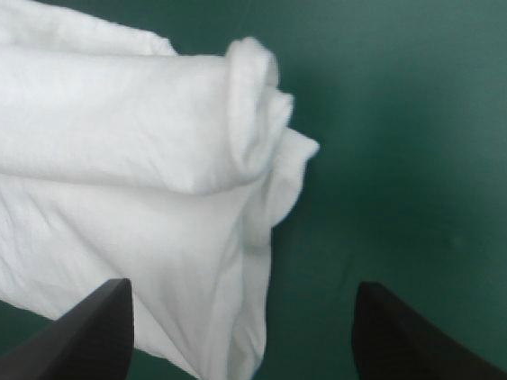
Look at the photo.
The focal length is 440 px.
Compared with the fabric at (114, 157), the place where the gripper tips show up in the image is lower.
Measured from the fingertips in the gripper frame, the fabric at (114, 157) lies 4.3 centimeters to the left, 3.2 centimeters up and 4.1 centimeters forward.
